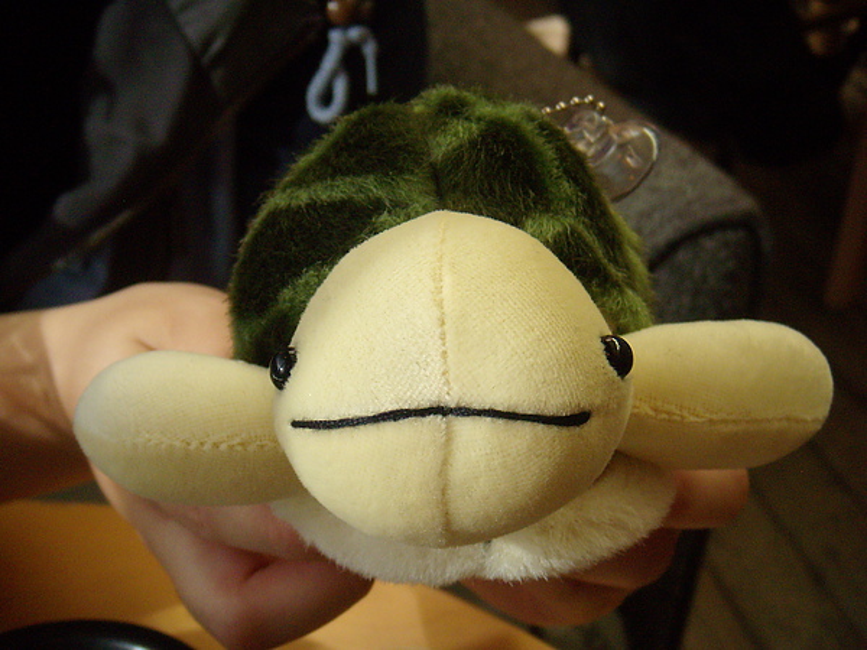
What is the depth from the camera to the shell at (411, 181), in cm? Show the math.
Edge pixels: (228, 288), (641, 250)
Physical size across the view ≈ 11.4 cm
Apparent size = √((641 - 228)² + (288 - 250)²) = 415 px
Focal length ≈ 1330 px
Depth = focal length × physical size / apparent size = 1330 × 11.4 / 415 = 36.5 cm
